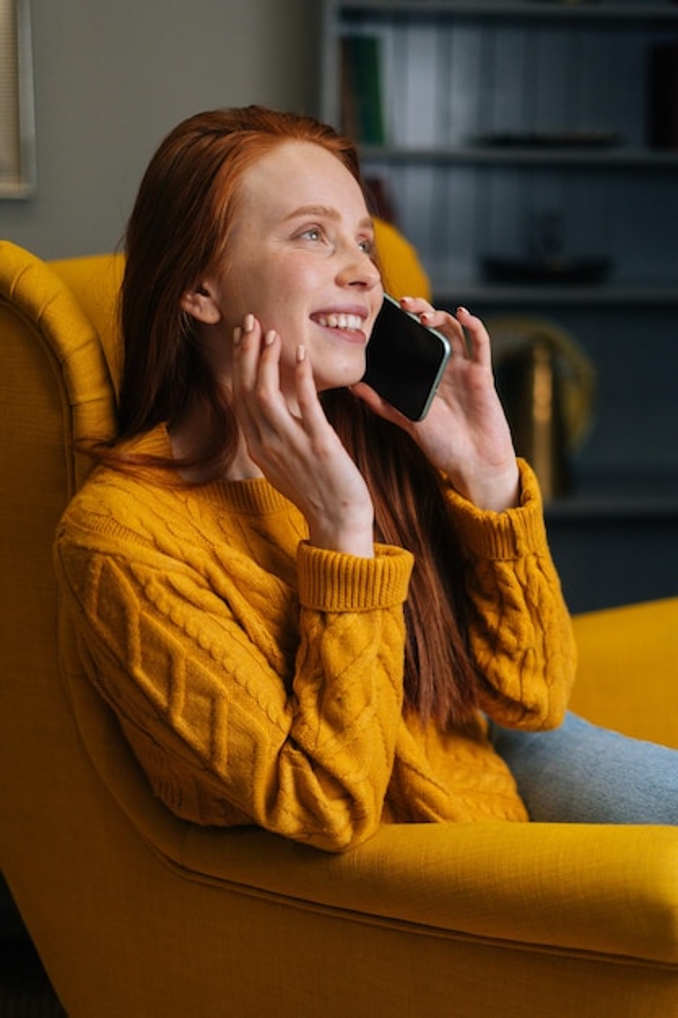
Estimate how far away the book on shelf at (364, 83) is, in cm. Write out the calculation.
Edges: (360, 33), (363, 145)
Actual size ≈ 25.6 cm
Size in the image = √((363 − 360)² + (145 − 33)²) = 112 px
Focal length ≈ 1390 px
Distance = focal length × actual size ÷ size in the image = 1390 × 25.6 ÷ 112 = 317.7 cm
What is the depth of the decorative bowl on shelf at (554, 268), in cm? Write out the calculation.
Edges: (480, 270), (612, 270)
Actual size ≈ 31.7 cm
Size in the image = 612 − 480 = 132 px
Distance = focal length × actual size ÷ size in the image = 1390 × 31.7 ÷ 132 = 333.8 cm
